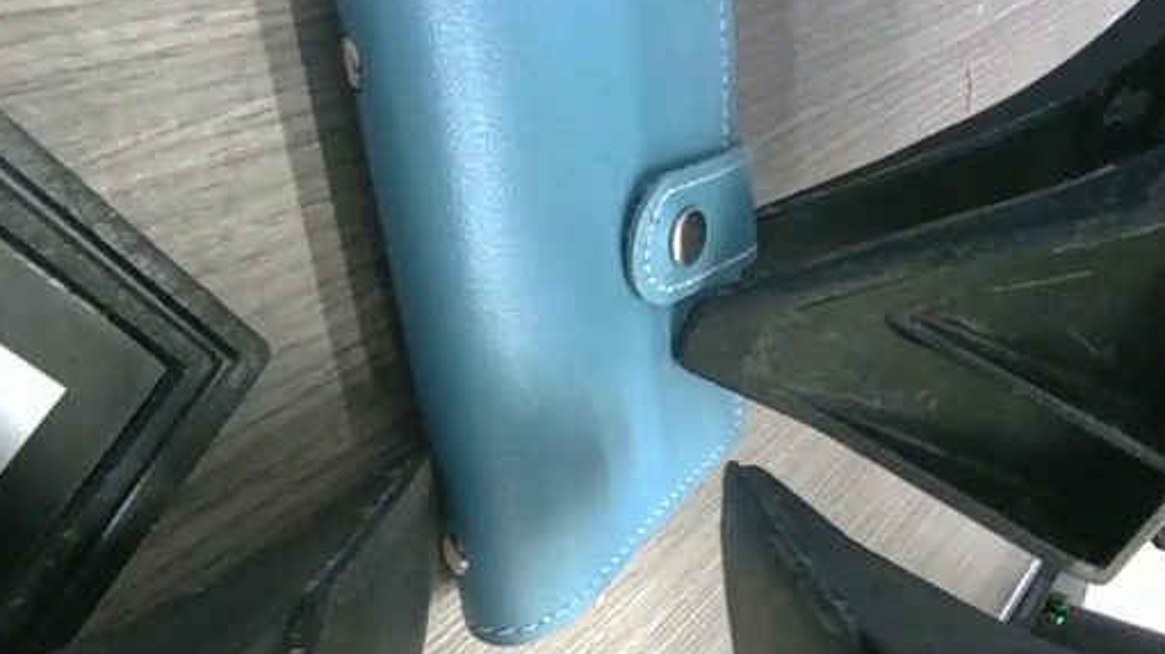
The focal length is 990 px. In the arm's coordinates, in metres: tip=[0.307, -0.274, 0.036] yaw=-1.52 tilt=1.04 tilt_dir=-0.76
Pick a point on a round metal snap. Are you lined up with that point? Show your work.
Round metal snap: pixel (689, 224)
Where the gripper would land, going straight down: (563, 471)
Gap right in the image ≈ 0.026 m
Gap up in the image ≈ 0.036 m
Image right, in the arm's axes = (cos(yaw), sin(yaw)) = (cos(-1.52), sin(-1.52)) = (0.051, -0.999)
Image up, in the arm's axes = (-sin(yaw), cos(yaw)) = (0.999, 0.051)
Move = gap right · image right + gap up · image up = 0.026 · (0.051, -0.999) + 0.036 · (0.999, 0.051) = (0.037, -0.024) m
Goal = tip + move = (0.307, -0.274) + (0.037, -0.024) = (0.344, -0.298) m
Distance to move = √(0.037² + (-0.024)²) = 0.044 m
Lined up (within 0.02 m)? 0.044 ≥ 0.02, so no
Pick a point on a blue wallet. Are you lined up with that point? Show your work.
Blue wallet: pixel (534, 14)
Where the gripper would land, going straight down: (563, 471)
Gap right in the image ≈ -0.011 m
Gap up in the image ≈ 0.065 m
Image right, in the arm's axes = (cos(yaw), sin(yaw)) = (cos(-1.52), sin(-1.52)) = (0.051, -0.999)
Image up, in the arm's axes = (-sin(yaw), cos(yaw)) = (0.999, 0.051)
Move = gap right · image right + gap up · image up = -0.011 · (0.051, -0.999) + 0.065 · (0.999, 0.051) = (0.064, 0.014) m
Goal = tip + move = (0.307, -0.274) + (0.064, 0.014) = (0.371, -0.260) m
Distance to move = √(0.064² + 0.014²) = 0.066 m
Lined up (within 0.02 m)? 0.066 ≥ 0.02, so no
